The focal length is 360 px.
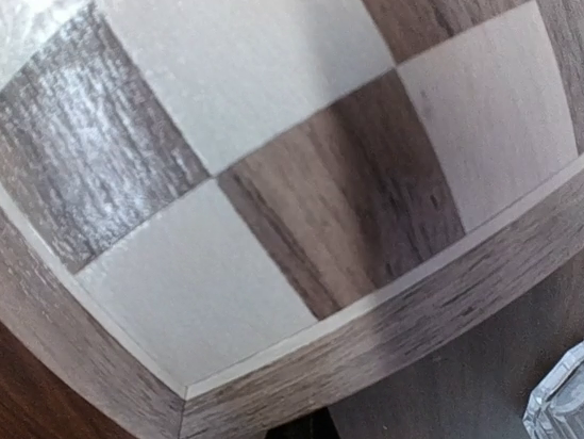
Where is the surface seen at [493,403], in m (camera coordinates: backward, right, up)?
(-0.123, 0.085, -0.078)

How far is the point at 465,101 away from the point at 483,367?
0.097m

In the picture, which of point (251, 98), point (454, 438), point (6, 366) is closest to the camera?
point (251, 98)

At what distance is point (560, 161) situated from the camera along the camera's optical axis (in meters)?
0.071

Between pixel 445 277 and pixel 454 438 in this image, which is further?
pixel 454 438

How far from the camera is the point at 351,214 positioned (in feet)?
0.226

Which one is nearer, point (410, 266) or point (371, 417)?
point (410, 266)

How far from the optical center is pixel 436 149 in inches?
2.61

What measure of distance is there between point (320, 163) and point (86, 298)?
0.181ft

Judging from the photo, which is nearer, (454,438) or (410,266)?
(410,266)

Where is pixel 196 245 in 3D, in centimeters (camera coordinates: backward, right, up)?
(-6.6, -1.8, -0.5)

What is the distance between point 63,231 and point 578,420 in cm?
18.2

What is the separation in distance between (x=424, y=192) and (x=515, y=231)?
0.085ft

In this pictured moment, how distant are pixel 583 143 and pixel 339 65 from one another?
6.9 cm

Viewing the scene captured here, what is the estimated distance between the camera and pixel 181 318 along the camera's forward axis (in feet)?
0.231

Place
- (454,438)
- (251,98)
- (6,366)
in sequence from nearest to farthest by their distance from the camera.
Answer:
1. (251,98)
2. (6,366)
3. (454,438)

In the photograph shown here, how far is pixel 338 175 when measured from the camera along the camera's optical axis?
0.066 metres

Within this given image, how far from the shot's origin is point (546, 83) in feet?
0.212

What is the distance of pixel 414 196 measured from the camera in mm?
69

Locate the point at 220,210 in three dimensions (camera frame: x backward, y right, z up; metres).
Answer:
(-0.065, -0.013, 0.002)

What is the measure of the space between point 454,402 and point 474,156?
100 millimetres

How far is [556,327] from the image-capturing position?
0.111 m

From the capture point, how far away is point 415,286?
75 mm
